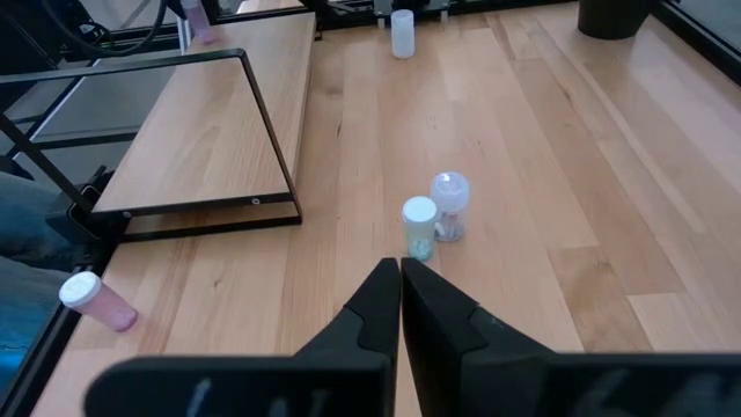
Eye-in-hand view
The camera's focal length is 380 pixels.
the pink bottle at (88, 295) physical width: 26mm
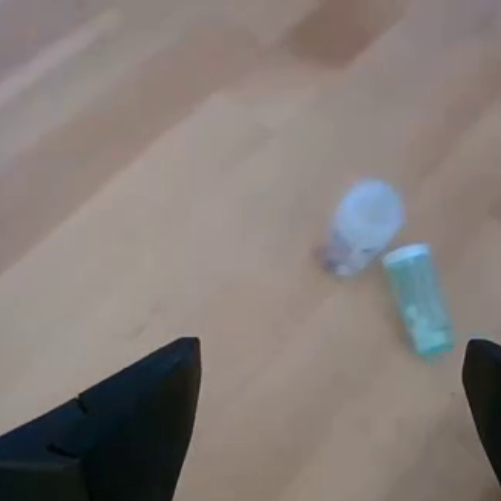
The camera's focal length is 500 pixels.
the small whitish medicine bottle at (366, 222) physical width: 32mm
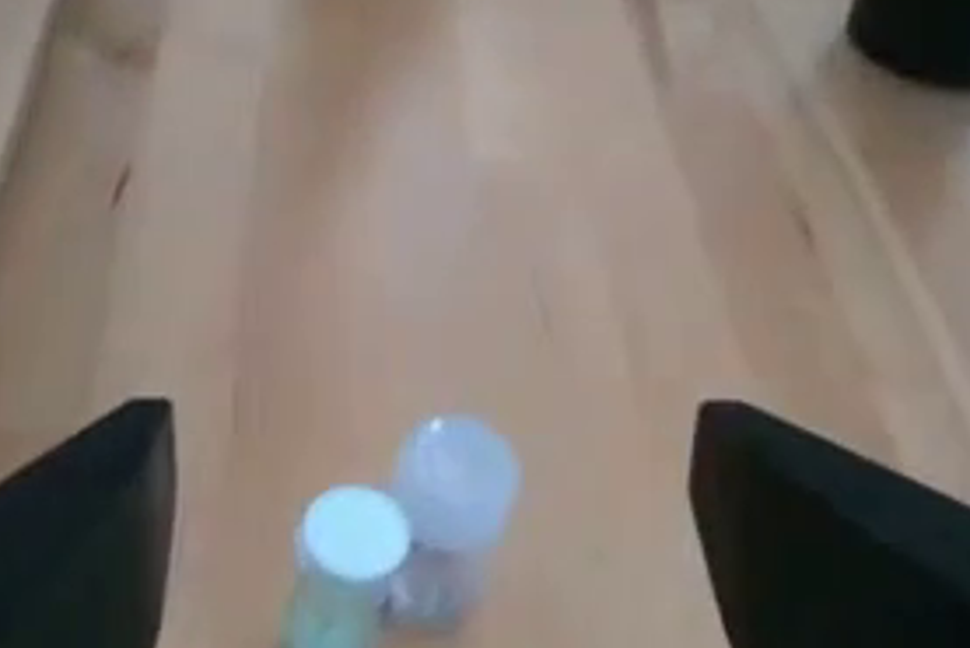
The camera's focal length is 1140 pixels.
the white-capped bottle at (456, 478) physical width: 25mm
